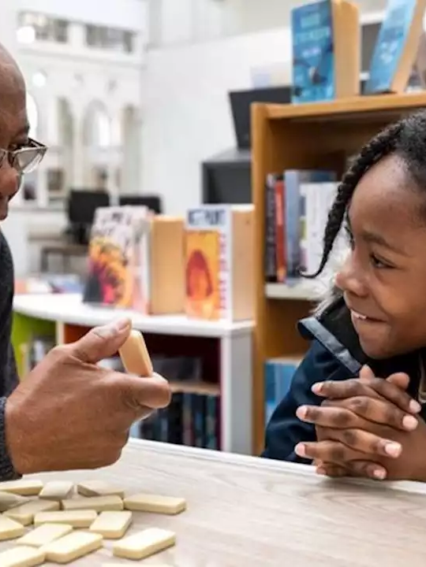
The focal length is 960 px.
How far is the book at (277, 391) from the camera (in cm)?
252.7
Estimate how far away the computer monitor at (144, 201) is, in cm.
533.6
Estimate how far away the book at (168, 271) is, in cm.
272.5
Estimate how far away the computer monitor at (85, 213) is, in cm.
546.9
